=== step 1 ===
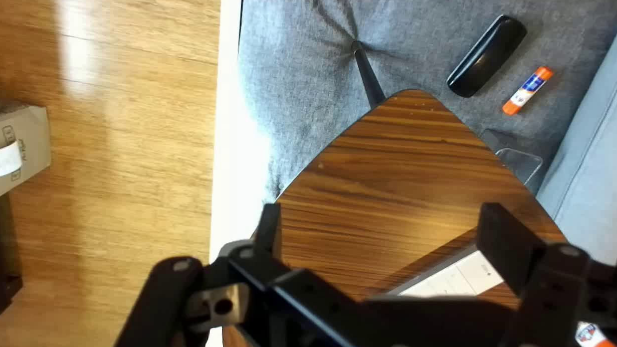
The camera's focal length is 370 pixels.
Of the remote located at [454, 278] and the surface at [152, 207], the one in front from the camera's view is the remote located at [454, 278].
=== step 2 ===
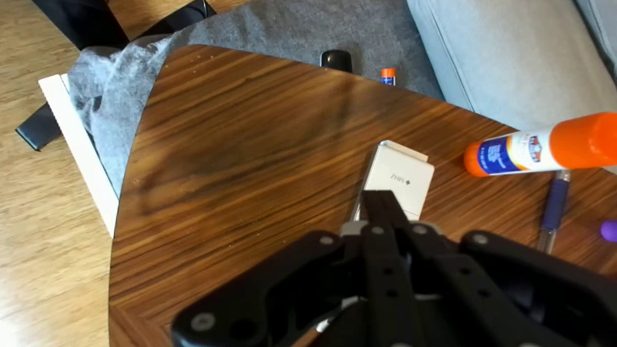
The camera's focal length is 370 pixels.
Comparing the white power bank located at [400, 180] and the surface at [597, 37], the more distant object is the surface at [597, 37].
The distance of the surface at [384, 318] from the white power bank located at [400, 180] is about 181 mm.
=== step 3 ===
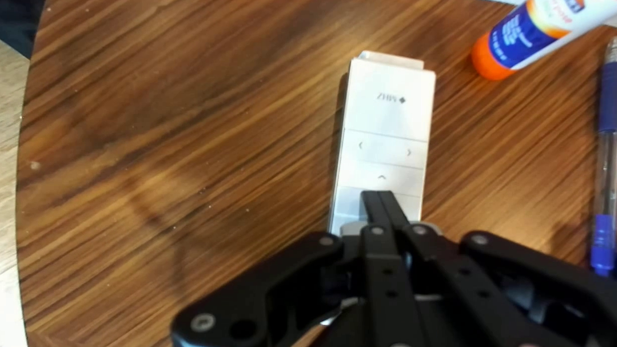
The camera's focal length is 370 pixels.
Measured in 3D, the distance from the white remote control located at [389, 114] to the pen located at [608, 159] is 131 mm.
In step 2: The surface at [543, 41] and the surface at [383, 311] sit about 732 mm from each other.
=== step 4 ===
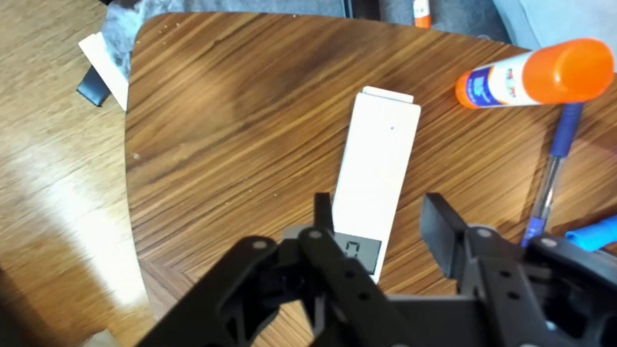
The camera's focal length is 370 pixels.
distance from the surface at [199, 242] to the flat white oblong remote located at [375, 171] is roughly 139 mm
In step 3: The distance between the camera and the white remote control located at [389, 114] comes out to 182 mm.
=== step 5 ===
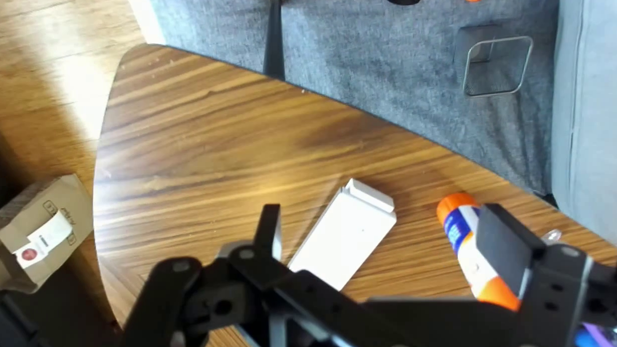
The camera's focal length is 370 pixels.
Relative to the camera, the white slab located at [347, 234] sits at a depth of 253 mm.
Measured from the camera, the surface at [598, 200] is 614 mm away.
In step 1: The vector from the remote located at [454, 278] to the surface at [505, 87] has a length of 555 mm.
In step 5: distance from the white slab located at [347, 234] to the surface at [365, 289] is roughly 72 mm
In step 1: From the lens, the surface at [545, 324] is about 76 mm away.
